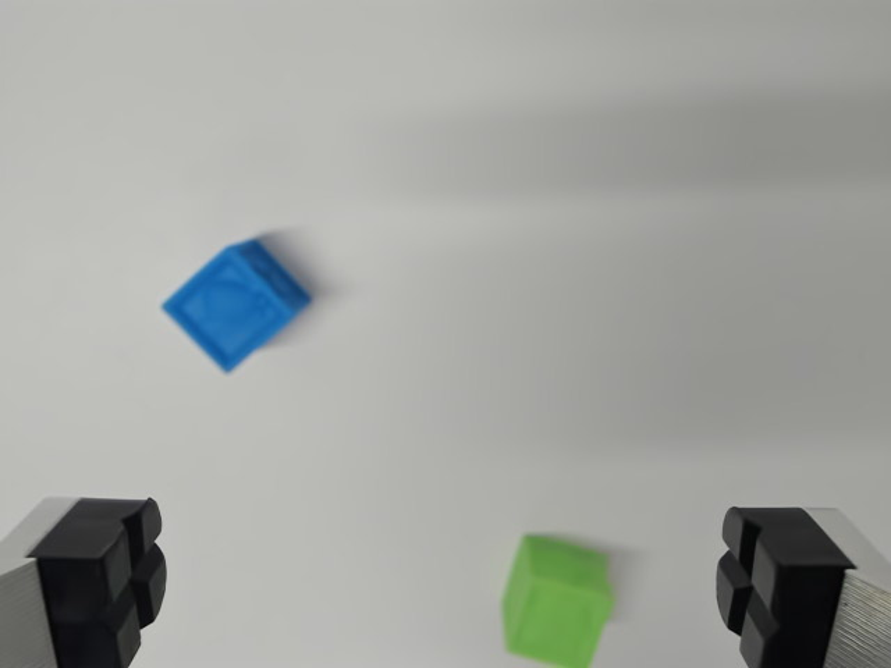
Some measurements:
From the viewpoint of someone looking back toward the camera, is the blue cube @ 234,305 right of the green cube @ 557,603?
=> yes
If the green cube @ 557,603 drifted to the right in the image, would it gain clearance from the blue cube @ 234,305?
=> yes
